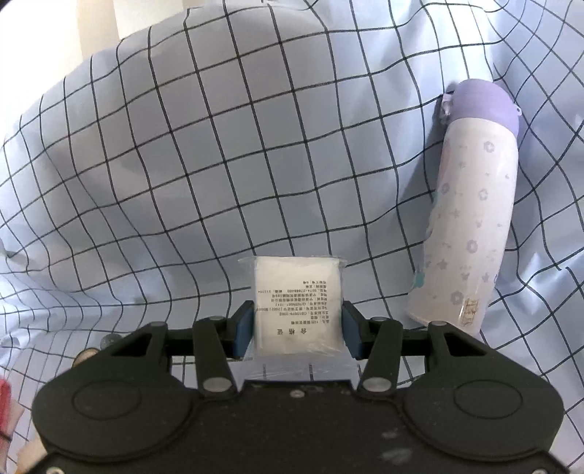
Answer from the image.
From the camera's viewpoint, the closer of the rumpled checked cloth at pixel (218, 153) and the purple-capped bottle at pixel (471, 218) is the purple-capped bottle.
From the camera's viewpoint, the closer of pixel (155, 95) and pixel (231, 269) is pixel (155, 95).
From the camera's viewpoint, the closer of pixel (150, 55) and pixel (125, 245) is pixel (150, 55).
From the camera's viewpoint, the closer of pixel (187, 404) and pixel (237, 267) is pixel (187, 404).
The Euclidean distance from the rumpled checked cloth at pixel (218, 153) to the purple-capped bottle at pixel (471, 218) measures sixteen centimetres.
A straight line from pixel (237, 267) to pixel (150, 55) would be eighteen centimetres long.
